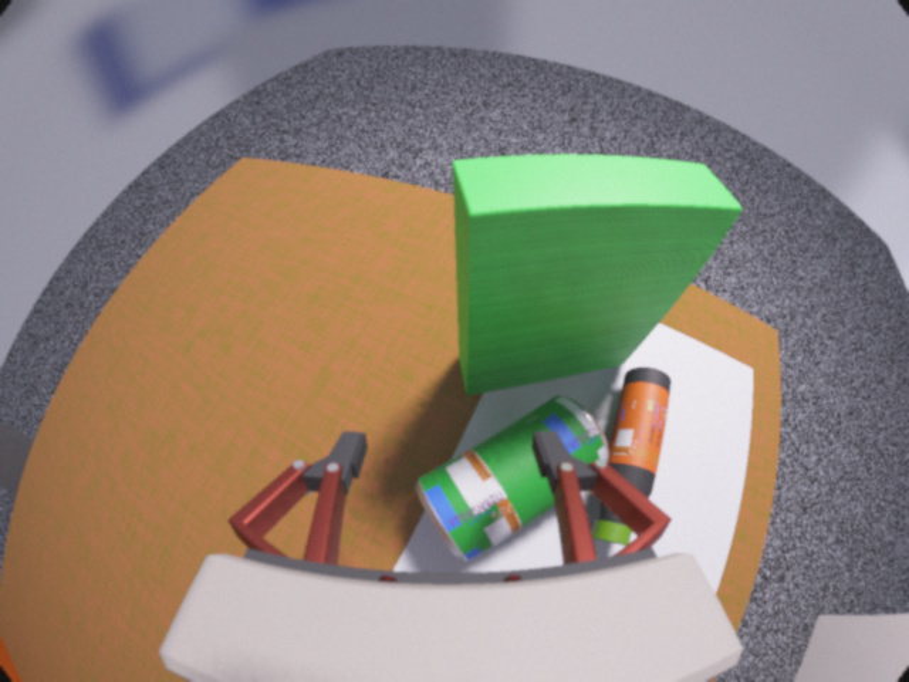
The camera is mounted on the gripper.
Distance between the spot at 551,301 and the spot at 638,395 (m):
0.126
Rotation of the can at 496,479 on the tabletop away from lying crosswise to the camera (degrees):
31
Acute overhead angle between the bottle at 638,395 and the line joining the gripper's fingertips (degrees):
67
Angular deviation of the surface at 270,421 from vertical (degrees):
90
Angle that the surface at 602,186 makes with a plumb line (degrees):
90
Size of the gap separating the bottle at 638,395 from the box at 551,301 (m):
0.014
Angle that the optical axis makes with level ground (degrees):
61
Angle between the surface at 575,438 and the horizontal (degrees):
4
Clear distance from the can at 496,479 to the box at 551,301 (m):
0.026
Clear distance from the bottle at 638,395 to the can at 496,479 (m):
0.005
